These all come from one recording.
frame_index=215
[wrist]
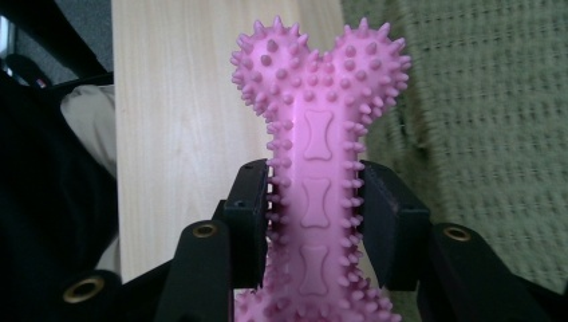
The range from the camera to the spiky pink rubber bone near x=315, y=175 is 7.8 centimetres.
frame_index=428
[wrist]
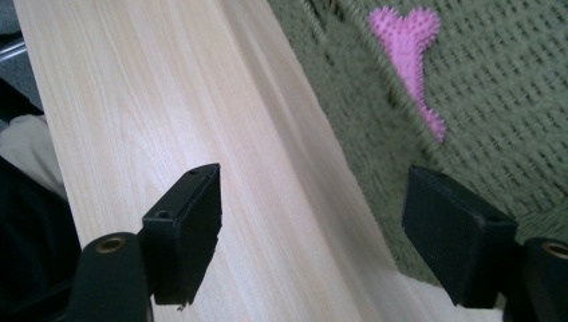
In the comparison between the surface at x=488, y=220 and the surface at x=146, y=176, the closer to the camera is the surface at x=488, y=220.
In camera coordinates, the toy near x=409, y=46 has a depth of 22.1 centimetres.
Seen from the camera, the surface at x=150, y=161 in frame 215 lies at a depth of 27.4 centimetres.
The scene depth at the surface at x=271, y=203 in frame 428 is 23.4 centimetres.
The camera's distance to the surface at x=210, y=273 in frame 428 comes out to 22.5 centimetres.
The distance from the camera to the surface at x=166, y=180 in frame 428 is 24.5 centimetres.
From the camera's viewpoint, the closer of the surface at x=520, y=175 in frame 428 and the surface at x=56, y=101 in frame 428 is the surface at x=520, y=175 in frame 428.
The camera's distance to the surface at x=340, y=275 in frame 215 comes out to 7.5 centimetres.
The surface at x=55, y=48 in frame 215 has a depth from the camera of 48.5 centimetres.
